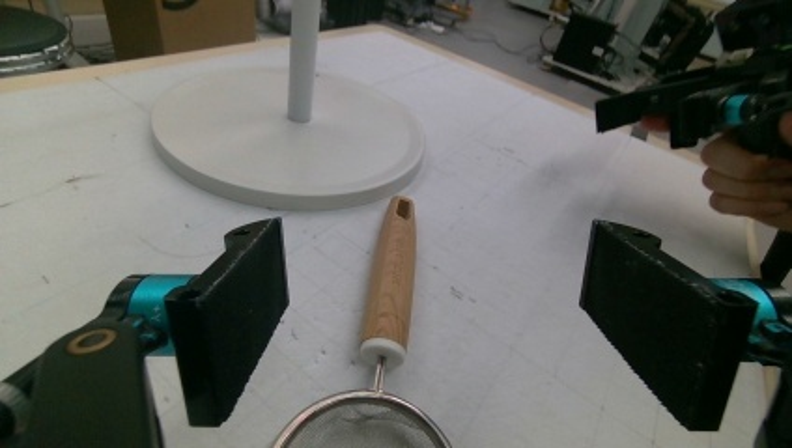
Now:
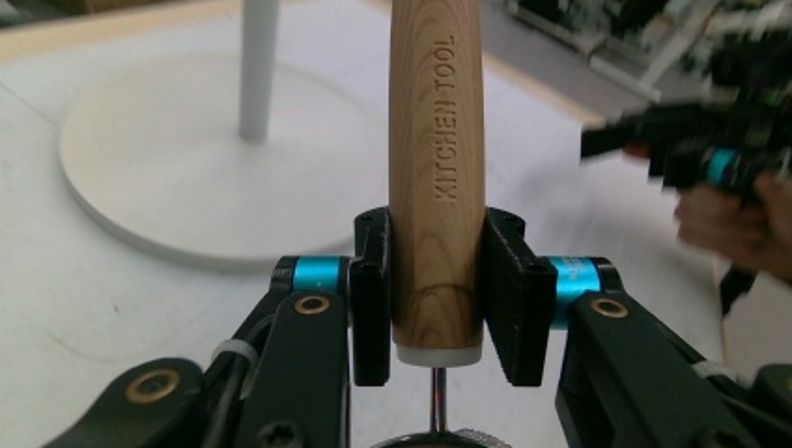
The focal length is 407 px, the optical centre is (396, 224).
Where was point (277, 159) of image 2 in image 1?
[318, 134]
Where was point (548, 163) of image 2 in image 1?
[568, 151]
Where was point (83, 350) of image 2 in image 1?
[161, 248]
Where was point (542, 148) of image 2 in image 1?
[563, 140]
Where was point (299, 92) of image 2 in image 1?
[339, 92]
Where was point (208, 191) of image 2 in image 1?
[261, 151]
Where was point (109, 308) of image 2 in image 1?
[181, 225]
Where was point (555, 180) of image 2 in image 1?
[576, 163]
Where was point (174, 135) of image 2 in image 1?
[237, 116]
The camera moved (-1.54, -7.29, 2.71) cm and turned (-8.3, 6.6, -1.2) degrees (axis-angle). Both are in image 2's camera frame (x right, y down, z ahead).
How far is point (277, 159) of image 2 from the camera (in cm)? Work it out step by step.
Same point in image 1: (318, 134)
Lens distortion: small
Without the rotation = (318, 134) rotated by (8.3, -6.6, 1.2) degrees = (266, 63)
Parallax in y = 63 - 159 = -96 px
Pixels from centre = 63 - 224 = -161 px
Depth = (focal length × move down - pixels from centre × move ahead) / parallax = (407 × (-7.29) - (-161) × 2.71) / (-96) = (-2967.03 - (-436.31)) / (-96) = -2530.72 / (-96) = 26.4 cm
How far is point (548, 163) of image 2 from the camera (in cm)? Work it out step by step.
Same point in image 1: (568, 151)
Lens distortion: small
Without the rotation = (568, 151) rotated by (8.3, -6.6, 1.2) degrees = (522, 96)
Parallax in y = 96 - 163 = -67 px
Pixels from centre = 96 - 224 = -128 px
Depth = (focal length × move down - pixels from centre × move ahead) / parallax = (407 × (-7.29) - (-128) × 2.71) / (-67) = (-2967.03 - (-346.88)) / (-67) = -2620.15 / (-67) = 39.1 cm
